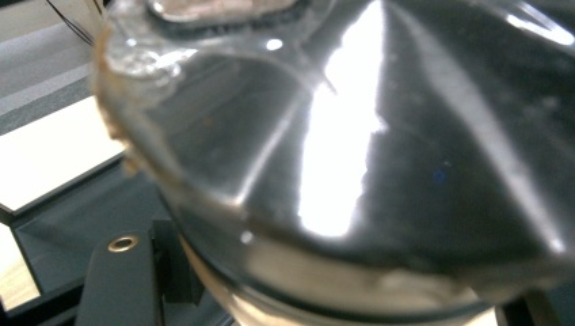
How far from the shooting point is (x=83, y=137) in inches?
12.75

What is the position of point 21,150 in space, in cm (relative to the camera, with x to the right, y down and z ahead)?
(-28.5, -1.4, 31.2)

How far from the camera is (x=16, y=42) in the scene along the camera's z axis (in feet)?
4.351

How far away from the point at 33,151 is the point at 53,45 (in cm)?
142.9

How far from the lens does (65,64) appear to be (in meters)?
1.317

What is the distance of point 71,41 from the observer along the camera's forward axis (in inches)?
54.61

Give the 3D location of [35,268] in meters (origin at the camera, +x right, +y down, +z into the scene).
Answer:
(-0.213, 0.089, 0.247)

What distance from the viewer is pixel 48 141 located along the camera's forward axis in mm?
319

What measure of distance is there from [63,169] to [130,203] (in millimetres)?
90

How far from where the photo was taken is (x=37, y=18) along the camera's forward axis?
1377mm

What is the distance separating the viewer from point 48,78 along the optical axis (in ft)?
4.158

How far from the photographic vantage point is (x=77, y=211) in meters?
0.275

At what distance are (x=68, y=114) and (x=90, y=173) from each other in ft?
0.324

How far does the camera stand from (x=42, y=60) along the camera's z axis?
1.304m

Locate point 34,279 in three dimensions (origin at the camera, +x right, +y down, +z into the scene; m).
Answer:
(-0.210, 0.096, 0.242)

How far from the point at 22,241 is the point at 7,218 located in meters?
0.033

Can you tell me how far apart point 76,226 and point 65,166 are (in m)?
0.074
